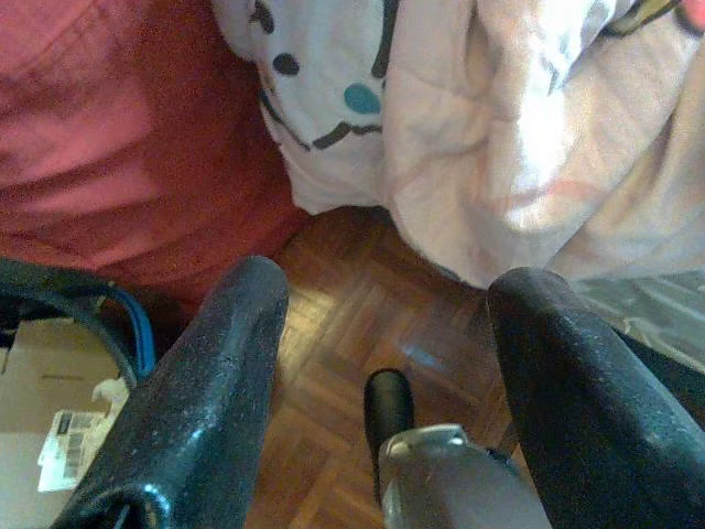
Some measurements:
Estimate how far from the lens the floor at (353, 332) is. Answer: 67.0 centimeters
Which one is deeper in the image, the surface at (225, 332) or the surface at (97, 375)? Answer: the surface at (97, 375)
Which has the larger distance to the camera, the surface at (583, 506) or the surface at (68, 105)? Answer: the surface at (68, 105)
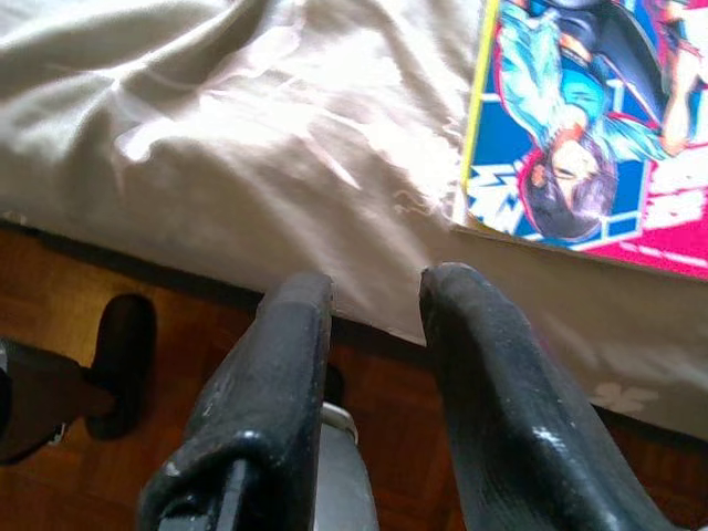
Estimate how far from the lens the comic book at (586, 121) is. Answer: 23.4 centimeters
Which one is deeper in the image, the surface at (229, 211) or the surface at (480, 313)? Answer: the surface at (229, 211)
